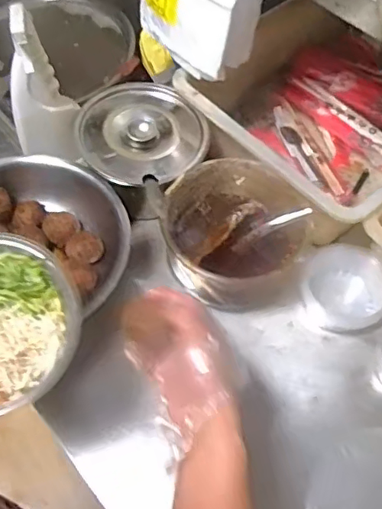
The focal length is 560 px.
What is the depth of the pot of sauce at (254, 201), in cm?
70.8
